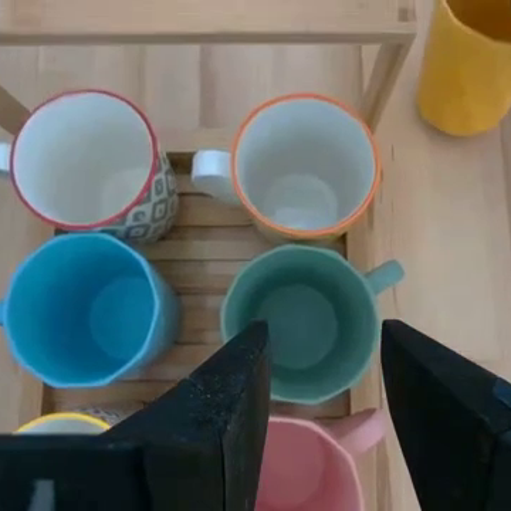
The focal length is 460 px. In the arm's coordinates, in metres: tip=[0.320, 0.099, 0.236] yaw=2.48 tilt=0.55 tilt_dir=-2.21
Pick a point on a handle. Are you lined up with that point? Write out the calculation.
Handle: pixel (386, 274)
Going straight down, the gripper lands at: (305, 345)
Error right in the picture ≈ 0.047 m
Error up in the picture ≈ 0.040 m
Picture right, in the arm's axes = (cos(yaw), sin(yaw)) = (cos(2.48), sin(2.48)) = (-0.789, 0.614)
Picture up, in the arm's axes = (-sin(yaw), cos(yaw)) = (-0.614, -0.789)
Move = error right * picture right + error up * picture up = 0.047 * (-0.789, 0.614) + 0.040 * (-0.614, -0.789) = (-0.062, -0.003) m
Goal = tip + move = (0.320, 0.099) + (-0.062, -0.003) = (0.258, 0.096) m
Length of the move = sqrt((-0.062)^2 + (-0.003)^2) = 0.062 m
Lined up (within 0.02 m)? 0.062 >= 0.02, so no
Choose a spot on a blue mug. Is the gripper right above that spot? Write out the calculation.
Blue mug: pixel (87, 312)
Going straight down, the gripper lands at: (305, 345)
Error right in the picture ≈ -0.162 m
Error up in the picture ≈ 0.022 m
Picture right, in the arm's axes = (cos(yaw), sin(yaw)) = (cos(2.48), sin(2.48)) = (-0.789, 0.614)
Picture up, in the arm's axes = (-sin(yaw), cos(yaw)) = (-0.614, -0.789)
Move = error right * picture right + error up * picture up = -0.162 * (-0.789, 0.614) + 0.022 * (-0.614, -0.789) = (0.114, -0.117) m
Goal = tip + move = (0.320, 0.099) + (0.114, -0.117) = (0.434, -0.018) m
Length of the move = sqrt(0.114^2 + (-0.117)^2) = 0.163 m
Lined up (within 0.02 m)? 0.163 >= 0.02, so no
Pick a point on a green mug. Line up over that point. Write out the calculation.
Green mug: pixel (301, 290)
Going straight down, the gripper lands at: (305, 345)
Error right in the picture ≈ -0.003 m
Error up in the picture ≈ 0.041 m
Picture right, in the arm's axes = (cos(yaw), sin(yaw)) = (cos(2.48), sin(2.48)) = (-0.789, 0.614)
Picture up, in the arm's axes = (-sin(yaw), cos(yaw)) = (-0.614, -0.789)
Move = error right * picture right + error up * picture up = -0.003 * (-0.789, 0.614) + 0.041 * (-0.614, -0.789) = (-0.023, -0.034) m
Goal = tip + move = (0.320, 0.099) + (-0.023, -0.034) = (0.297, 0.065) m
Length of the move = sqrt((-0.023)^2 + (-0.034)^2) = 0.041 m
Lined up before the move (within 0.02 m)? 0.041 >= 0.02, so no
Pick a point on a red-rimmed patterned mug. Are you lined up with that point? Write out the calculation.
Red-rimmed patterned mug: pixel (84, 163)
Going straight down, the gripper lands at: (305, 345)
Error right in the picture ≈ -0.154 m
Error up in the picture ≈ 0.122 m
Picture right, in the arm's axes = (cos(yaw), sin(yaw)) = (cos(2.48), sin(2.48)) = (-0.789, 0.614)
Picture up, in the arm's axes = (-sin(yaw), cos(yaw)) = (-0.614, -0.789)
Move = error right * picture right + error up * picture up = -0.154 * (-0.789, 0.614) + 0.122 * (-0.614, -0.789) = (0.047, -0.191) m
Goal = tip + move = (0.320, 0.099) + (0.047, -0.191) = (0.367, -0.092) m
Length of the move = sqrt(0.047^2 + (-0.191)^2) = 0.197 m
Lined up (within 0.02 m)? 0.197 >= 0.02, so no
